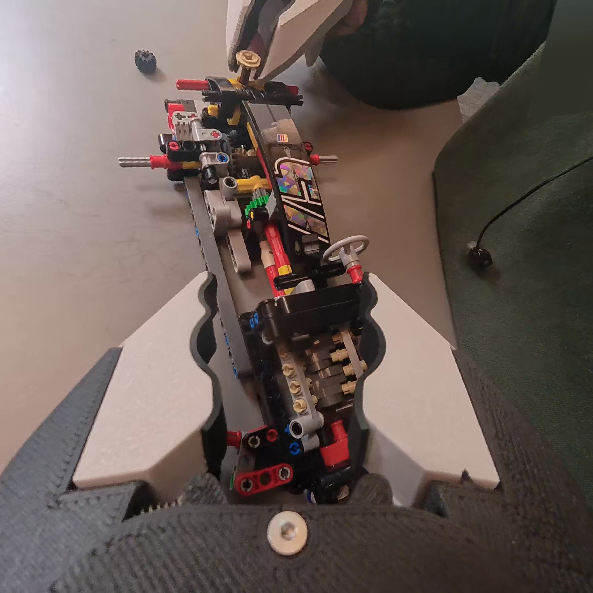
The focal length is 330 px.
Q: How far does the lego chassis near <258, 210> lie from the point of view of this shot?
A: It's roughly 0.167 meters from the lens.
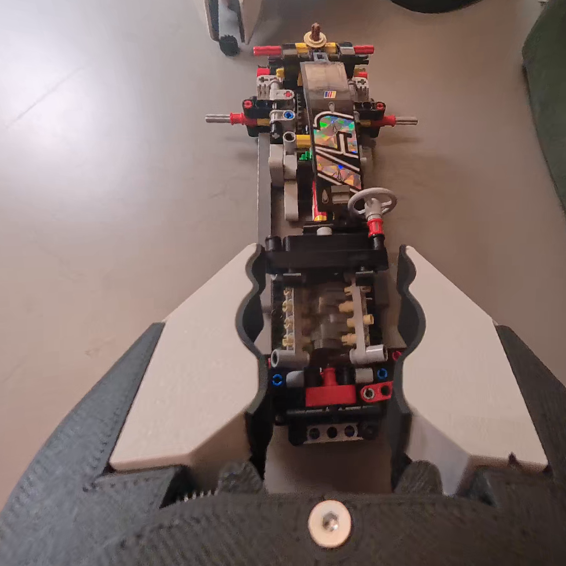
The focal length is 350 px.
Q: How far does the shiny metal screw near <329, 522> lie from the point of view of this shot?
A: It's roughly 0.052 meters from the lens.
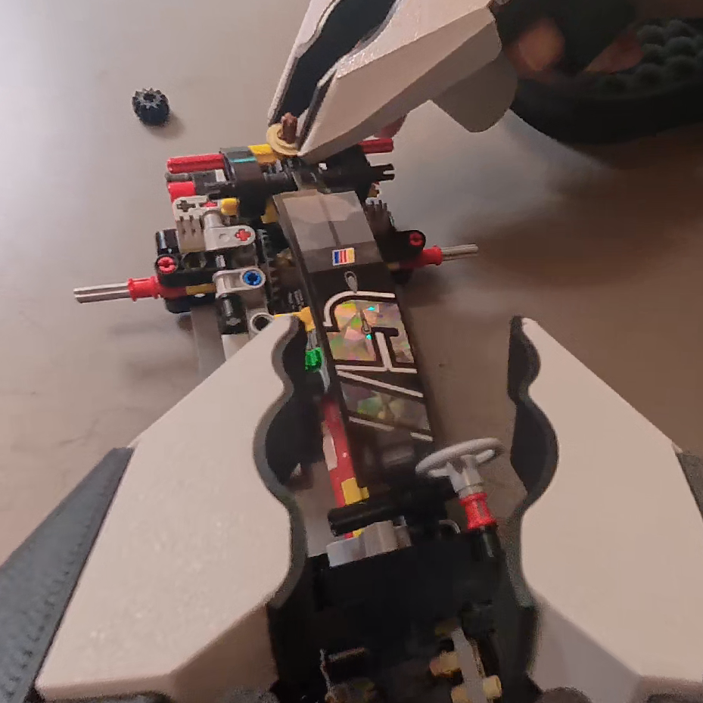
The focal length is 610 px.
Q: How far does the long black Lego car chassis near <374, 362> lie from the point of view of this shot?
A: It's roughly 0.157 meters from the lens.
